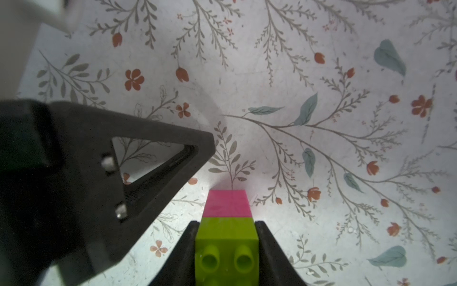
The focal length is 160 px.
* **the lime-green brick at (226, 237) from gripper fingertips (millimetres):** 19
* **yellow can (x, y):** can't see any yellow can
